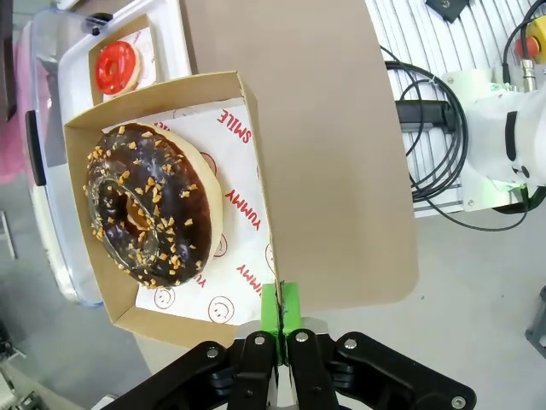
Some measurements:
What's the depth of the spot at (448, 230) in this frame (cm)? Digits only. -> 109.6
please estimate depth for the spot at (477, 371)
Answer in cm. Digits only. -> 116.2
Checking: how far is the spot at (457, 339) from my camera right now (cm)? Digits only. -> 116.7
dist the spot at (477, 371) to the spot at (374, 276) (cm)? Digits only. -> 137.8
please estimate depth for the spot at (302, 34)
Answer in cm. Digits only. -> 35.9
distance from camera to the spot at (374, 276) (cm)? Digits only. -> 40.4
Which is closest to the camera between the spot at (363, 183) and the spot at (84, 308)? -> spot at (363, 183)
